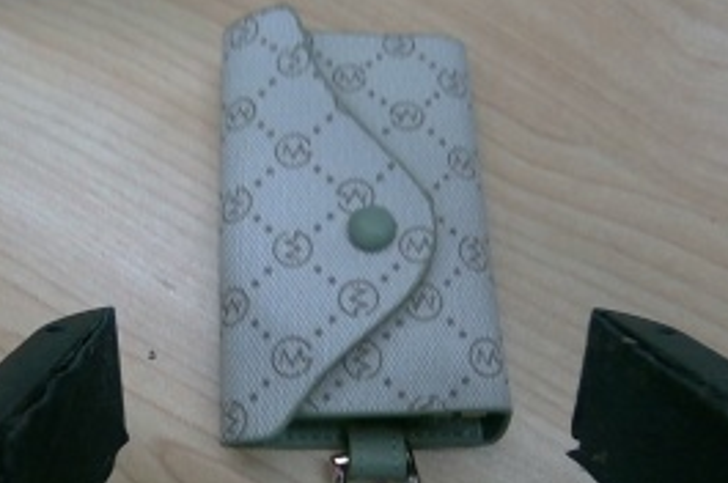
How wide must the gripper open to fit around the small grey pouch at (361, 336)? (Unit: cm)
It's about 6.0 centimeters across.
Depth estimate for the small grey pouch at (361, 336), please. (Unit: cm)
Looks like 12.1 centimeters.
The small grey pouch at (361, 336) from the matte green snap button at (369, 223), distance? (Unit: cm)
Estimated: 2.5 centimeters.
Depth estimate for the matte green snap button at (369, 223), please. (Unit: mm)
The depth is 128 millimeters.
